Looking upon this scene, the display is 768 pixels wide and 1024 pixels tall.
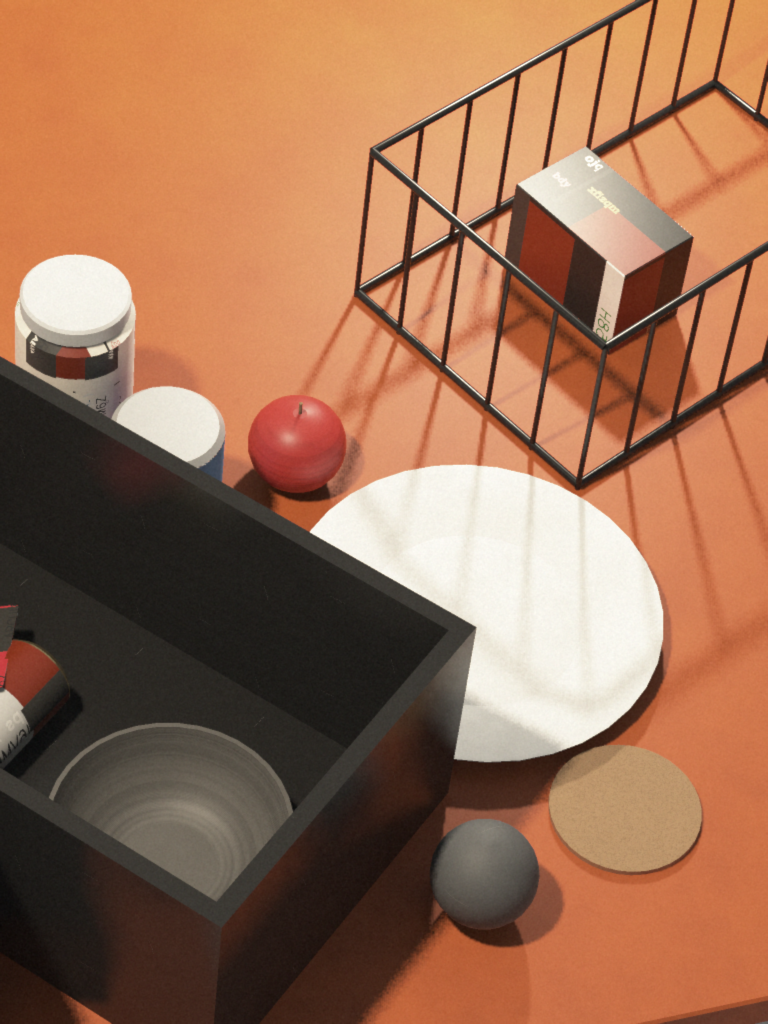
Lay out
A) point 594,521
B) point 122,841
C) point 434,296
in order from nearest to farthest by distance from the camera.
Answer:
1. point 122,841
2. point 594,521
3. point 434,296

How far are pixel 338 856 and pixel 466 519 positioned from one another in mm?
355

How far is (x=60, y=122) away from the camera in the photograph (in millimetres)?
2372

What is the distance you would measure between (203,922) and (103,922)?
9.1cm

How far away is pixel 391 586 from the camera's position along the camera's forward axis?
6.213 ft

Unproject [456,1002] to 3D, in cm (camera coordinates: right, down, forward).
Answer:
(4.3, 29.4, 191.0)

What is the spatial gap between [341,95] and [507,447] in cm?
36.6

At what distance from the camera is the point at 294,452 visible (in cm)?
211.4

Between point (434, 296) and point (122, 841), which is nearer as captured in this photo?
point (122, 841)

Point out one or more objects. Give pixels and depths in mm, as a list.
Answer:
- plate [522, 596]: 2111 mm
- box [597, 244]: 2222 mm

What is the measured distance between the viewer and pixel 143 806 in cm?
197.0

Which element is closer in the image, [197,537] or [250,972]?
[250,972]

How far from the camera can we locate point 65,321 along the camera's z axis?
203.6cm

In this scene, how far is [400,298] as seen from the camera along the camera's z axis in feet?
7.334

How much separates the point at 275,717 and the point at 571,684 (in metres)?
0.194

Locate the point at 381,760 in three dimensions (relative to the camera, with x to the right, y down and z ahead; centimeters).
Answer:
(-0.1, 14.4, 184.2)

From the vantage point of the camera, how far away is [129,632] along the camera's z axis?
206.6cm

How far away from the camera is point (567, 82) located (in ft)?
8.031
